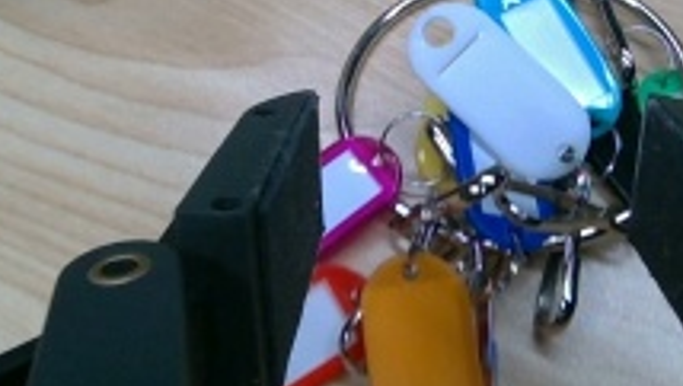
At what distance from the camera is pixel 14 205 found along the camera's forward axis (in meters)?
0.179

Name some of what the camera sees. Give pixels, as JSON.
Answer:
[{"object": "metal ring", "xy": [355, 59]}]

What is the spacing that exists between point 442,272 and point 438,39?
0.177ft

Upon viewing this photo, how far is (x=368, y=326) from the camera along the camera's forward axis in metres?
0.138

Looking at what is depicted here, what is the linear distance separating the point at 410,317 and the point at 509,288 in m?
0.029

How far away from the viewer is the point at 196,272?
76 millimetres

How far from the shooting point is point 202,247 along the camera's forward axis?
0.247ft

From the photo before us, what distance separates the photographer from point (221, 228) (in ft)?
0.243

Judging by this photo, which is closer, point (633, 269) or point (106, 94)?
point (633, 269)

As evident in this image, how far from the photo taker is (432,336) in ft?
0.441

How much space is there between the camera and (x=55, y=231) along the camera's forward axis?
0.174 metres

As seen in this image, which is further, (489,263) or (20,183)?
(20,183)

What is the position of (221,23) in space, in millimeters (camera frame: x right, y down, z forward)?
(-33, -48, 196)

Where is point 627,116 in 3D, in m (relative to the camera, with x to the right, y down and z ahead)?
(0.069, -0.018, 0.159)

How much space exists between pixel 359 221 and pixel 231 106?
50 mm

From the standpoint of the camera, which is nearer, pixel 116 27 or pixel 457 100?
pixel 457 100

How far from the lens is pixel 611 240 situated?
0.154 m

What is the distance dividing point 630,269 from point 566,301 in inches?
0.72
